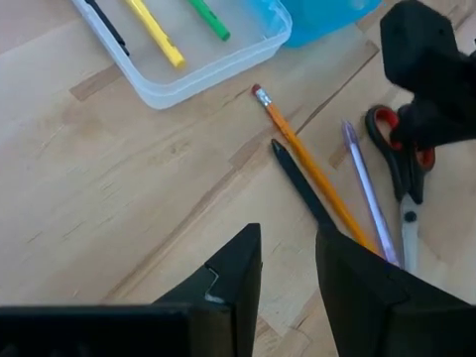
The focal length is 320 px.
Q: Suppose the picture is mirrored top-to-bottom. Is the dark pen at (108, 24) then to the right or left of the green marker at (207, 20)?
A. right
B. left
A: B.
Q: To move the view from the dark pen at (108, 24) over to the green marker at (207, 20), should the camera pan right or left?
A. right
B. left
A: A.
Q: Suppose two grippers wait at opposite side edges of the image. Which one, left or right, has the longer reach to the yellow pencil at (155, 29)?
A. right
B. left
A: A.
